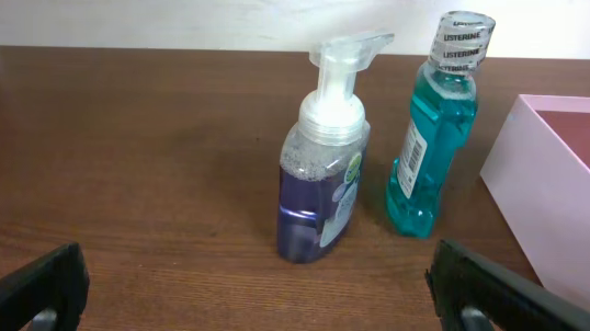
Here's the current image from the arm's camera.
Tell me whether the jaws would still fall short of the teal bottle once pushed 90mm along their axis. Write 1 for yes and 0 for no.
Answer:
1
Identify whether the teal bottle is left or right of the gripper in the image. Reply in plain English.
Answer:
The lateral correction needed for the teal bottle is to the right.
